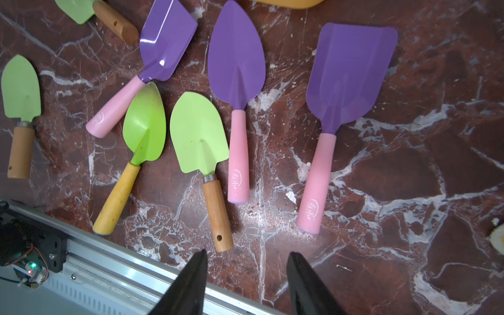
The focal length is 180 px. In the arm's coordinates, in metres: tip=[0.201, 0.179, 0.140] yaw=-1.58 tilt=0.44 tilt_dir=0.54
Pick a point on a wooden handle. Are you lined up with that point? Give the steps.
Wooden handle: at (218, 215)
Spot straight below the gripper: (273, 191)
Error right in the picture ~ -0.063 m
Error up in the picture ~ -0.026 m
Picture right, in the arm's axes = (cos(yaw), sin(yaw)) = (cos(-1.58), sin(-1.58)) = (-0.009, -1.000)
Picture up, in the arm's axes = (-sin(yaw), cos(yaw)) = (1.000, -0.009)
Move = error right * picture right + error up * picture up = -0.063 * (-0.009, -1.000) + (-0.026) * (1.000, -0.009) = (-0.025, 0.063) m
New position = tip + move = (0.201, 0.179) + (-0.025, 0.063) = (0.176, 0.242) m
Length of the move = sqrt((-0.025)**2 + 0.063**2) = 0.068 m
Lined up (within 0.02 m)? 0.068 >= 0.02, so no
